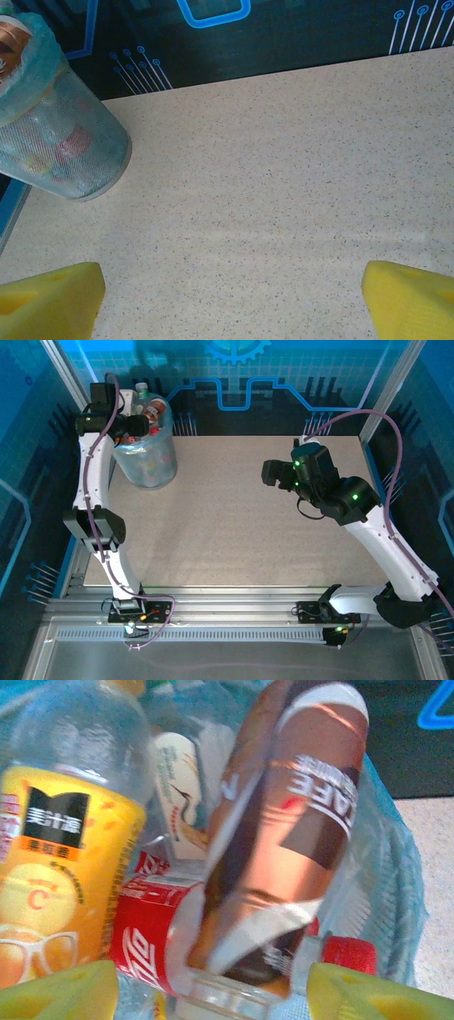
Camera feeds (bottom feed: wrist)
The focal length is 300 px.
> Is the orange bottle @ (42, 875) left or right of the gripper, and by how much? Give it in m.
left by 0.064 meters
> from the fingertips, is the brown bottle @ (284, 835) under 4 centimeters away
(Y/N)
N
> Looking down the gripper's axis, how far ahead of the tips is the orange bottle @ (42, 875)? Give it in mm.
32 millimeters
